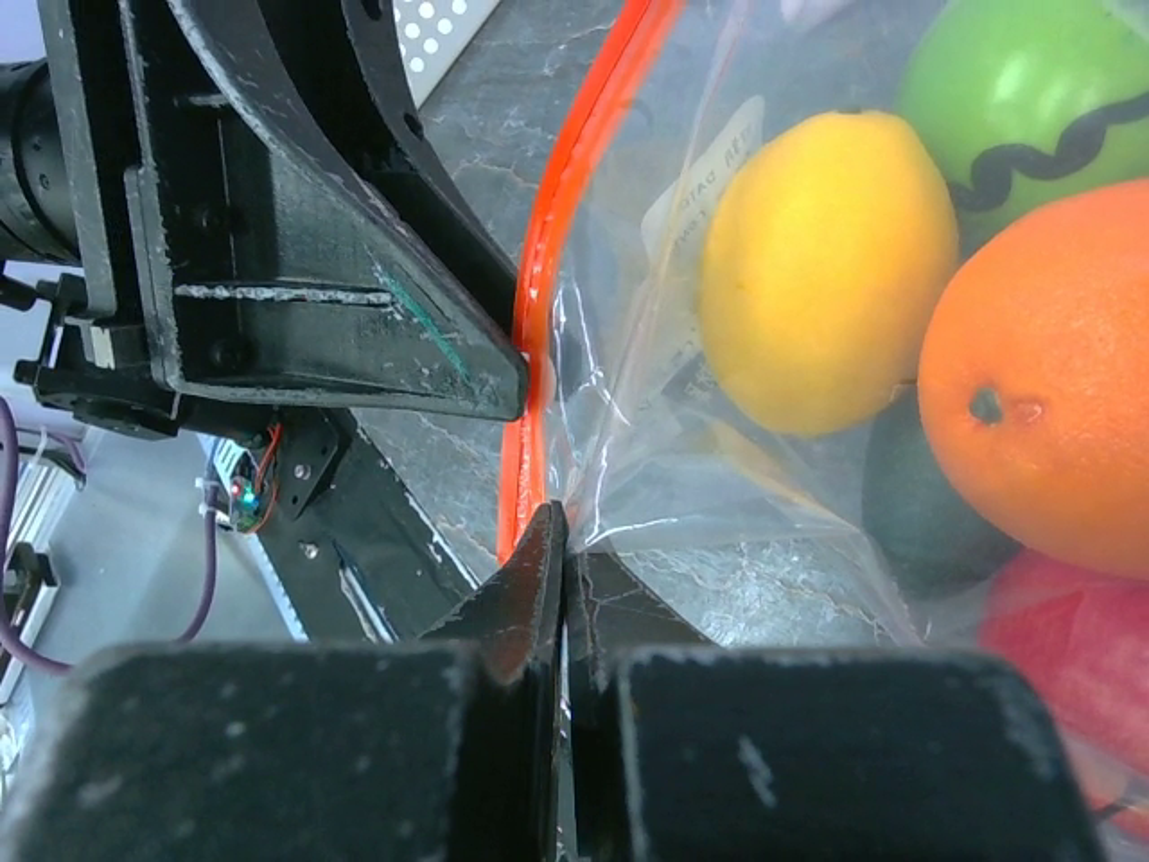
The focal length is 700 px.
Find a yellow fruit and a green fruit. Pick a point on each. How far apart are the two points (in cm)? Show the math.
Yellow fruit: at (832, 241), depth ≈ 16.7 cm
Green fruit: at (1024, 97), depth ≈ 16.6 cm
Gap across the image ≈ 5.7 cm
Depth gap = 16.7 − 16.6 = 0.1 cm
Distance = √(gap across the image² + depth gap²) = √(5.7² + 0.1²) = 5.7 cm
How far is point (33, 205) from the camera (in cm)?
17.3
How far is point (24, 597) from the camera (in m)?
0.684
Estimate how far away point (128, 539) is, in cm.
62.0
